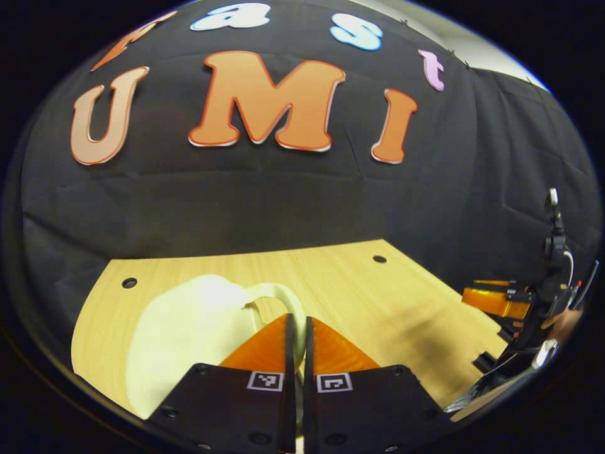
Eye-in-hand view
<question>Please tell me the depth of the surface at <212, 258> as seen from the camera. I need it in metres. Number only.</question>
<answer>0.724</answer>
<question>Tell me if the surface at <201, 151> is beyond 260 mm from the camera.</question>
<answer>yes</answer>
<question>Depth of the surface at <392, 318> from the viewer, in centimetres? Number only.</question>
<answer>52.0</answer>
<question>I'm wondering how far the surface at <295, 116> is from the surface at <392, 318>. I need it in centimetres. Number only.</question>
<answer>73.5</answer>
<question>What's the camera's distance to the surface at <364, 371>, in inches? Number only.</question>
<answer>2.5</answer>
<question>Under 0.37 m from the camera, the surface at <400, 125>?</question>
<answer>no</answer>
